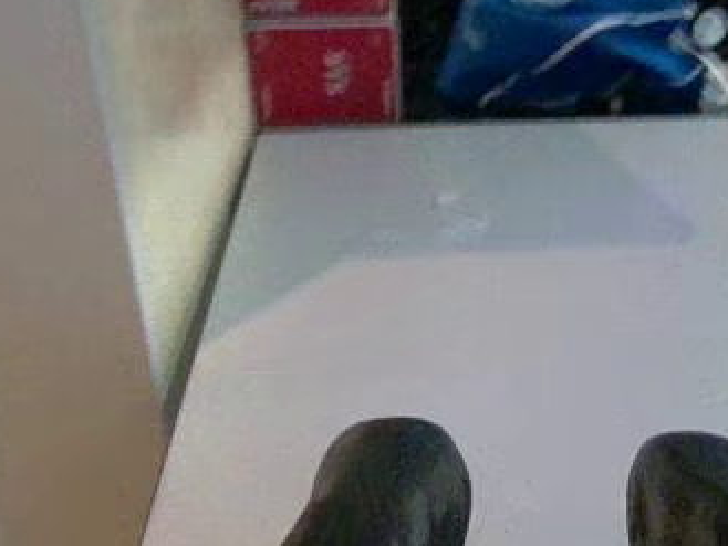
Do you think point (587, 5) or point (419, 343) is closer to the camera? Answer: point (419, 343)
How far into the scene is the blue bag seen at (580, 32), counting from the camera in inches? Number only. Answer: 36.8
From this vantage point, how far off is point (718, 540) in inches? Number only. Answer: 2.8
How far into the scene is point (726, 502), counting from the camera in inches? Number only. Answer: 2.9
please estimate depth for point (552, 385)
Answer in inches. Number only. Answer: 15.5
